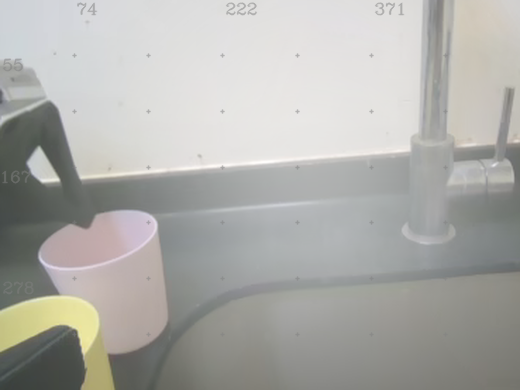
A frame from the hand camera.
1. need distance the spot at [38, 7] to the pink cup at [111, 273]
29.2 cm
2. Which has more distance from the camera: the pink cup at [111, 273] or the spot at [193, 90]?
the spot at [193, 90]
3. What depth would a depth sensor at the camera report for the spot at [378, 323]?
38.2 cm
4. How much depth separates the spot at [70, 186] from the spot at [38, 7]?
14.9 cm
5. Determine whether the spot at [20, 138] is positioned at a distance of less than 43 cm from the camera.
yes
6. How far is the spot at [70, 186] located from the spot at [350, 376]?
28.0 cm
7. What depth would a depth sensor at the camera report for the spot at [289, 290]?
37.8 cm
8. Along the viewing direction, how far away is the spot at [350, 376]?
40.4 cm
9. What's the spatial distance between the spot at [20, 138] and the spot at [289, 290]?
22.1 cm
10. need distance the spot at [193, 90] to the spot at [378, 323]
28.5 cm
